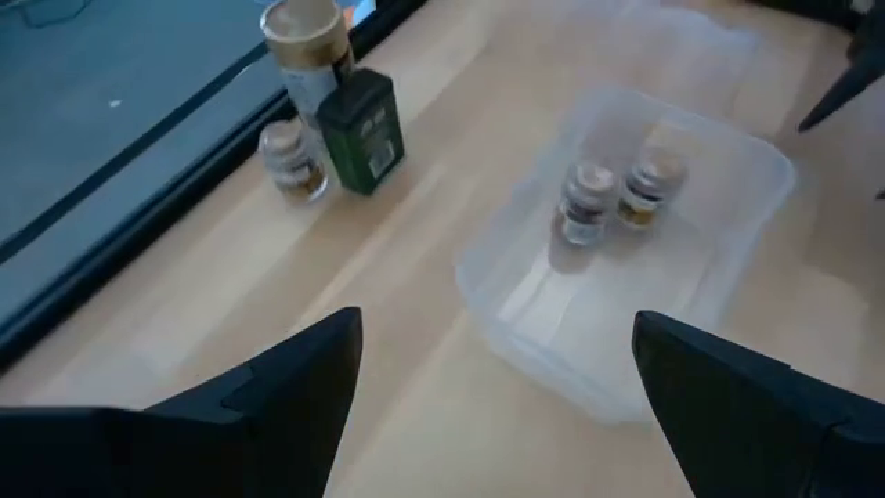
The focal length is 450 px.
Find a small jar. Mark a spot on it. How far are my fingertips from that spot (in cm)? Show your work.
Where the fingertips would meet: at (488, 331), depth ≈ 11.0 cm
Small jar: at (293, 165), depth ≈ 34.0 cm
Ahead = object depth − fingertip depth = 34.0 − 11.0 = 23.0 cm
Right of the fingertips ≈ -12.6 cm
Down from the fingertips ≈ -8.6 cm
Distance = √(ahead² + right² + down²) = √(23.0² + (-12.6)² + (-8.6)²) = 27.6 cm
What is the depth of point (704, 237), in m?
0.342
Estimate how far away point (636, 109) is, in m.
0.410
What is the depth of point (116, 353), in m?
0.315
